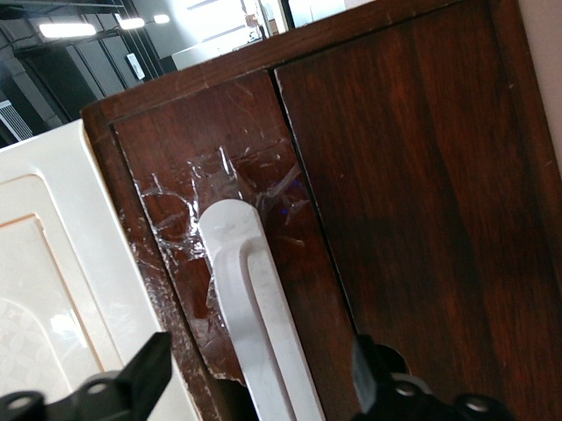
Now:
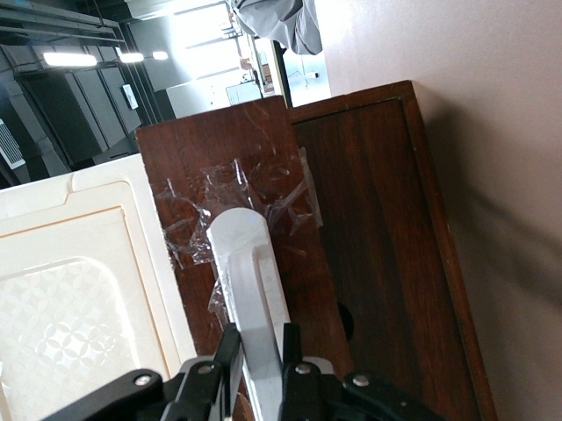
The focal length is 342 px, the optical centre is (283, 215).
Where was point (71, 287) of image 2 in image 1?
out of view
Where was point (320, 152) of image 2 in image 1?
[347, 103]
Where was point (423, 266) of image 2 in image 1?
[522, 281]
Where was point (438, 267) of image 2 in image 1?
[548, 283]
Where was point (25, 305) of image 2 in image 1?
out of view
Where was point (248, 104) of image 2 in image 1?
moved
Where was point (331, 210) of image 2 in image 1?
[368, 200]
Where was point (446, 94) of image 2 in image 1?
out of view
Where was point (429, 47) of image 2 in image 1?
out of view
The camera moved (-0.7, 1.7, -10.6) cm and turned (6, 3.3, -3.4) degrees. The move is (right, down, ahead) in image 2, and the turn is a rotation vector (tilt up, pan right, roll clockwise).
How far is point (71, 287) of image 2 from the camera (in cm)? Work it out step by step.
Match in image 1: out of view, so can't triangulate
Estimated depth ≈ 27.5 cm
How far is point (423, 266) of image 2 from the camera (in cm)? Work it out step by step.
Match in image 1: (522, 281)
Lens distortion: small
Without the rotation = (522, 281) rotated by (-6, -3.3, 3.4) degrees = (495, 329)
Parallax in x = 495 - 423 = 72 px
Pixels from centre = 495 - 283 = 212 px
Depth = (focal length · move right - pixels from centre · move ahead) / parallax = (342 · (-0.7) - 212 · (-10.6)) / 72 = (-239.4 - (-2247.2)) / 72 = 2007.8 / 72 = 27.9 cm
